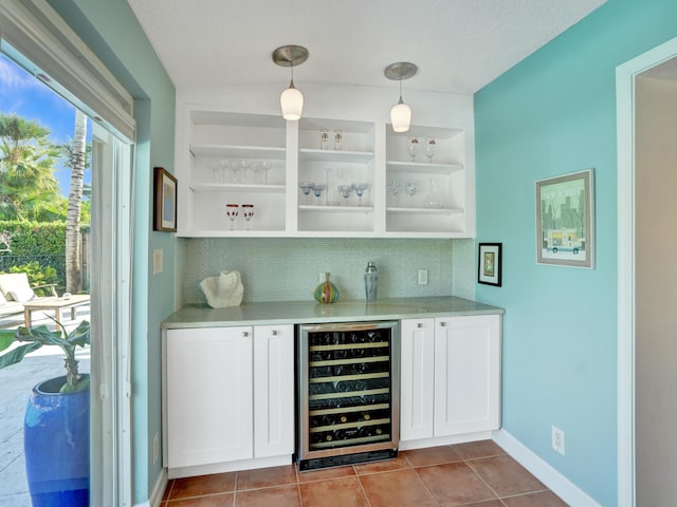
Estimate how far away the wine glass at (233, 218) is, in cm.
252.7
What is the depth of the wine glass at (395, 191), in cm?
274.6
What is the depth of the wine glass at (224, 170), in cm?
248.7
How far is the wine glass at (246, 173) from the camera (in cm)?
250.0
